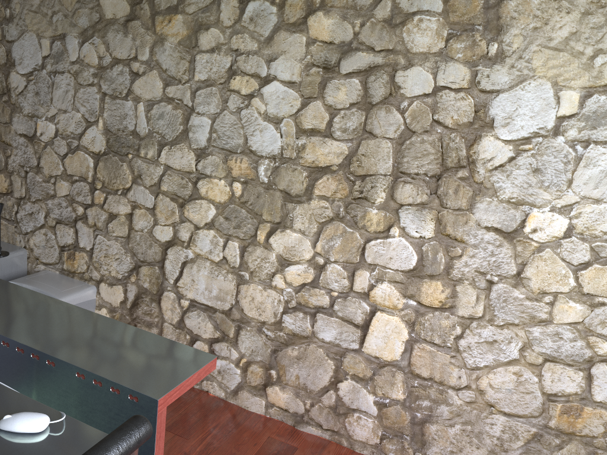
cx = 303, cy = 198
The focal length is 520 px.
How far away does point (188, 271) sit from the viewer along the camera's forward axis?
8.43ft

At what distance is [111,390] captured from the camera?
1.39 meters

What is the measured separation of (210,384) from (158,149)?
1.19m

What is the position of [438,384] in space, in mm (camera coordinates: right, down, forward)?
(550, 762, 2141)

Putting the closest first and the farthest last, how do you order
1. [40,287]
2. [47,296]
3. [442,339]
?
[47,296] < [442,339] < [40,287]

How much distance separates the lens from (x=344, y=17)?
208 centimetres

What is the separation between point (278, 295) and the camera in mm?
2390

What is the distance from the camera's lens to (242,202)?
2404 millimetres

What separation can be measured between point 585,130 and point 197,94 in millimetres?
1597

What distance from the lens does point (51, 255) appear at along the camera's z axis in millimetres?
2964

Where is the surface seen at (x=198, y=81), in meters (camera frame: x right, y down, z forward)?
(-0.48, -0.54, 2.41)

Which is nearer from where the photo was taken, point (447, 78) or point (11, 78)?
point (447, 78)

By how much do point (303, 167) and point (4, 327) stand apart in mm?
1240

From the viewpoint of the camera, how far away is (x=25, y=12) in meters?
2.77

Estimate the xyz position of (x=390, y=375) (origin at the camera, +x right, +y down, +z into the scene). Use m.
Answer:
(0.37, 0.75, 2.22)

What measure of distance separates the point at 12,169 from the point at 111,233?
78cm

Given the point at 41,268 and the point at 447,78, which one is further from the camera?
the point at 41,268

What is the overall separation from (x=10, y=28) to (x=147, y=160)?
1121 mm

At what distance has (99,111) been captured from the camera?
2669mm

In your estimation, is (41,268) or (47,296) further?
(41,268)

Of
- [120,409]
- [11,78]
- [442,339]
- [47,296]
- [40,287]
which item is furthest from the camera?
[11,78]

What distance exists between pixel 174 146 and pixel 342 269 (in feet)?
3.25

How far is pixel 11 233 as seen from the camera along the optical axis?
3.08 metres
